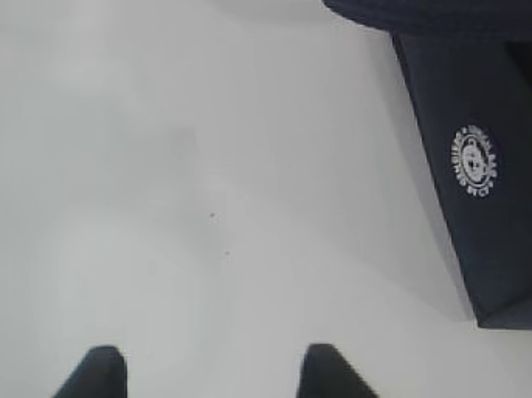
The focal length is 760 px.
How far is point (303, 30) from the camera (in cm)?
48.0
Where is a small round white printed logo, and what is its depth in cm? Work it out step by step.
Location: (472, 150)
Opposite edges: (474, 126), (474, 195)
Apparent size = 195 - 126 = 69 px
True size ≈ 3.4 cm
Depth = focal length * true size / apparent size = 760 * 3.4 / 69 = 37.4 cm
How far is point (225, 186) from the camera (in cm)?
43.8
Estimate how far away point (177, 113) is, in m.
0.460
